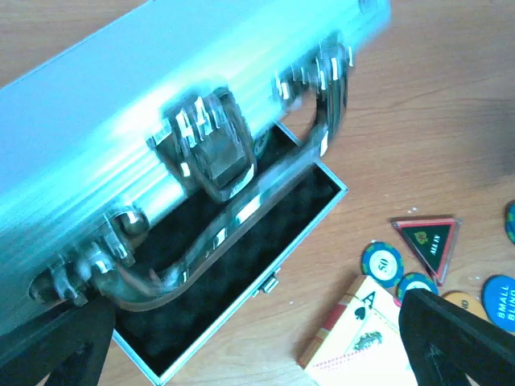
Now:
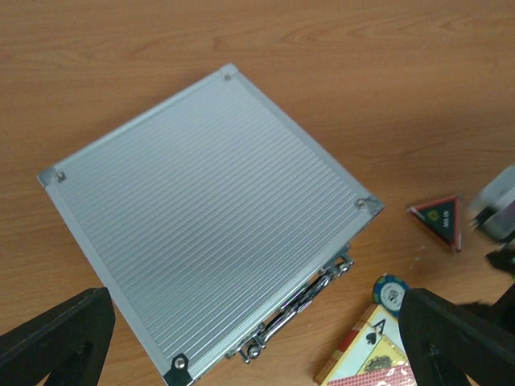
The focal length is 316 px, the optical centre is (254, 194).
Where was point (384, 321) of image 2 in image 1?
[373, 293]
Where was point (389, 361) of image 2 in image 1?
[379, 337]
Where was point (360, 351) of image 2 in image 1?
[347, 327]
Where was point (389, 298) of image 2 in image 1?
[379, 268]
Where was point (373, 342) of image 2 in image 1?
[362, 318]
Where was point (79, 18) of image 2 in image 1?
out of view
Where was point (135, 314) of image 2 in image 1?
hidden
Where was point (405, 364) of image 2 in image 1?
[398, 339]
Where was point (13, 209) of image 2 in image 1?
out of view
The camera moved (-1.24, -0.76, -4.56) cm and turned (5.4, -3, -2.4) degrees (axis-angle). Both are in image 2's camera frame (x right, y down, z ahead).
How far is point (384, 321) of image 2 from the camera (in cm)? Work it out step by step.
In image 1: (373, 293)
Lens distortion: small
With the camera's turn undone = (373, 293) rotated by (-5.4, 3, 2.4) degrees = (392, 335)
Disparity in y = 335 - 321 = 14 px
Pixels from centre = 335 - 194 = 141 px
Depth = (focal length * move down - pixels from centre * move ahead) / disparity = (316 * (-0.76) - 141 * (-4.56)) / 14 = (-240.16 - (-642.96)) / 14 = 402.8 / 14 = 28.8 cm
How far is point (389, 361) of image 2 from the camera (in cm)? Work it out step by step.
In image 1: (379, 337)
Lens distortion: small
With the camera's turn undone = (379, 337) rotated by (-5.4, 3, 2.4) degrees = (398, 384)
Disparity in y = 384 - 361 = 23 px
Pixels from centre = 384 - 194 = 190 px
Depth = (focal length * move down - pixels from centre * move ahead) / disparity = (316 * (-0.76) - 190 * (-4.56)) / 23 = (-240.16 - (-866.4)) / 23 = 626.24 / 23 = 27.2 cm
